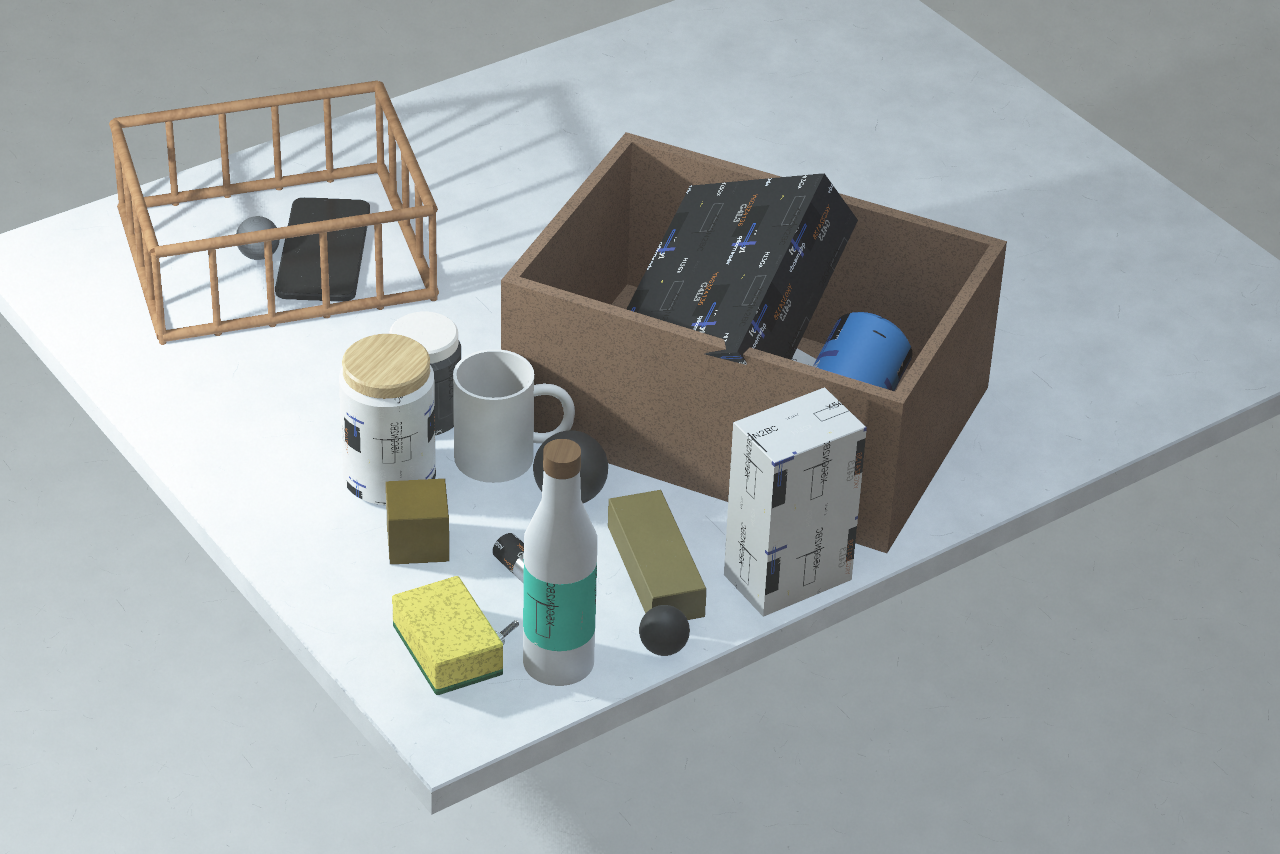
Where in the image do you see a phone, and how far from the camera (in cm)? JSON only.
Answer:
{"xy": [306, 251], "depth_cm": 302.3}

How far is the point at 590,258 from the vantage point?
288.8cm

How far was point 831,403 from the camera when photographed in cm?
260.3

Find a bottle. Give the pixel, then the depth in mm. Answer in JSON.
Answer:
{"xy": [560, 575], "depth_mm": 2501}

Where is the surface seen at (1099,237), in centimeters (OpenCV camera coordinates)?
(45.9, -18.9, 309.3)

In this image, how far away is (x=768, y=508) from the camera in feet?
8.454

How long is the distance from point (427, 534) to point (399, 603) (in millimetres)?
92

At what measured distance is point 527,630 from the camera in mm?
2560

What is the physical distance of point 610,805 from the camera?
11.307 ft

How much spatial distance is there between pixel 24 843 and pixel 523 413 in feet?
3.188

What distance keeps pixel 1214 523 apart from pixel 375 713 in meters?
1.599

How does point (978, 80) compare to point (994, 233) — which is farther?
point (978, 80)

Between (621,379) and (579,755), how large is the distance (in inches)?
34.46

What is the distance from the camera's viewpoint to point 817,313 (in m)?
2.924

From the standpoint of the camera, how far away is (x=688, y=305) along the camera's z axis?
2732 mm

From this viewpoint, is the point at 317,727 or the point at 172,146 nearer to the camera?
the point at 172,146

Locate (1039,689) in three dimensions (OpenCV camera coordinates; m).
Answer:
(0.466, 0.306, 3.608)

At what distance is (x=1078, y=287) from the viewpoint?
119.20 inches

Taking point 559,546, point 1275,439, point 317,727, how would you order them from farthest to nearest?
1. point 1275,439
2. point 317,727
3. point 559,546
